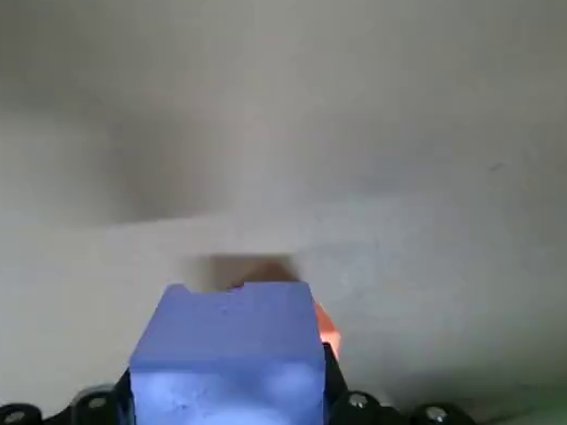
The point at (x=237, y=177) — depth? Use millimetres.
271 mm
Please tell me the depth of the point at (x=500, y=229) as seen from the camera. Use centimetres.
32.8 cm
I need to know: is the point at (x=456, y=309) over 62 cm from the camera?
nope
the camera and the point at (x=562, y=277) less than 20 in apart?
yep
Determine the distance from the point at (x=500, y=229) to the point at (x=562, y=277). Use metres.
0.080 m
